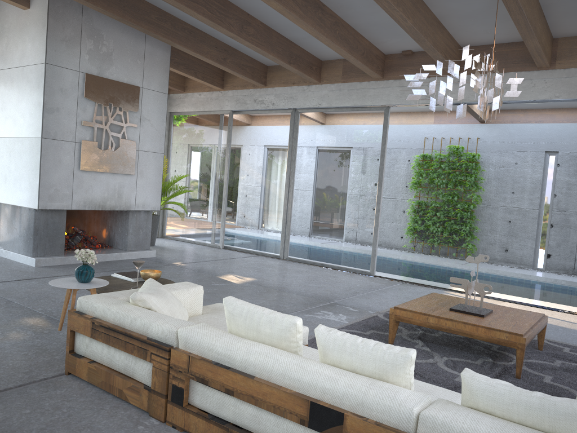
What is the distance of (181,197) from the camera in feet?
35.0

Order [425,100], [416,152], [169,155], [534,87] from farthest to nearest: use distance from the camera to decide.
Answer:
[416,152], [169,155], [425,100], [534,87]

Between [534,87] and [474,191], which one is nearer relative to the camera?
[534,87]

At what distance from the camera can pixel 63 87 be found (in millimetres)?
6723

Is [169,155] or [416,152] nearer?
[169,155]

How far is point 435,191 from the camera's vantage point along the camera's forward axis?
11.4m

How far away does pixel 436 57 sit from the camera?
6.63m

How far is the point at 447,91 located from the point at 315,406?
6174 millimetres

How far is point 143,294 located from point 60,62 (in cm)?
486

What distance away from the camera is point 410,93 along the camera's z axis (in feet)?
24.9

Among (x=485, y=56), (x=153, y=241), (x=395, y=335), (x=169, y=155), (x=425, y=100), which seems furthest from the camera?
(x=169, y=155)

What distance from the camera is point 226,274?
7193 mm

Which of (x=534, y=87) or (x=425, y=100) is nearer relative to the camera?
(x=534, y=87)

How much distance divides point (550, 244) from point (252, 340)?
950 centimetres

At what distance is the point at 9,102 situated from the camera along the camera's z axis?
7.06 m

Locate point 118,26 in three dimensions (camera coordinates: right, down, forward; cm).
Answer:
(-249, -278, 730)

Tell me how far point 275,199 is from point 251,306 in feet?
21.9

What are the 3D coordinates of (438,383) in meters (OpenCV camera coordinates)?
(1.07, 1.19, 3.58)

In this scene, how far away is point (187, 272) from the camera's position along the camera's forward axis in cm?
713

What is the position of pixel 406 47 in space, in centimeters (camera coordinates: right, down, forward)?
(175, -251, 742)

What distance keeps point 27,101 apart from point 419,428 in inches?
265

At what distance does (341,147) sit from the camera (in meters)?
8.47

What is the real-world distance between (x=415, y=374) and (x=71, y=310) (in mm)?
2465
